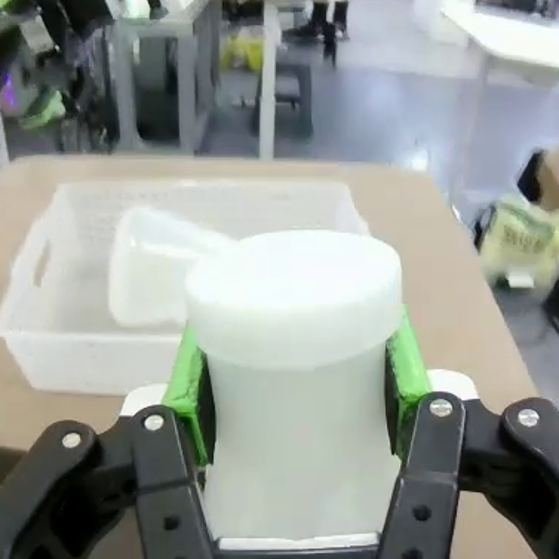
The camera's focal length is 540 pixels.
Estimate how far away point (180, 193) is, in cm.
50.9
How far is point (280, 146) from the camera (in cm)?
270.2
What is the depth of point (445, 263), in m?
0.555
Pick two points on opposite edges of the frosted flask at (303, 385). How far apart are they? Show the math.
Real size ≈ 4.1 cm
Edge pixels: (212, 385), (383, 385)
Size in the image = 383 − 212 = 171 px
